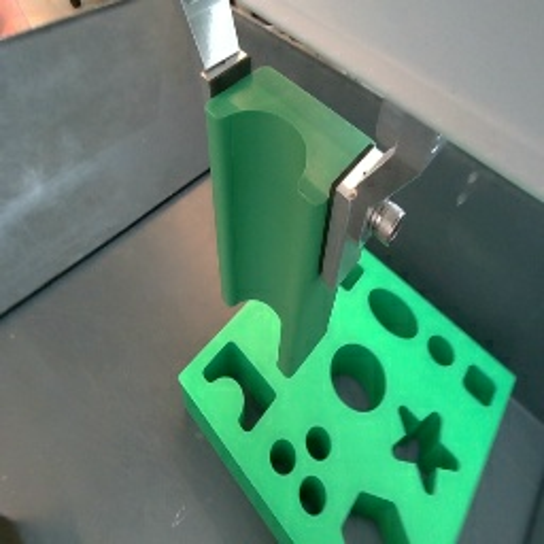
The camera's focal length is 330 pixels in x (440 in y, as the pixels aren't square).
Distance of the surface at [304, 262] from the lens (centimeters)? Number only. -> 12.2
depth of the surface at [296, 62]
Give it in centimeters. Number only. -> 42.7
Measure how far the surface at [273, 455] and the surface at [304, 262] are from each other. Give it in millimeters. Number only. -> 209
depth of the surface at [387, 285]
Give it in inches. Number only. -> 14.4
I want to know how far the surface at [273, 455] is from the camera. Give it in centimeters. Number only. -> 29.0
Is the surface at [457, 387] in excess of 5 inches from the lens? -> Yes.
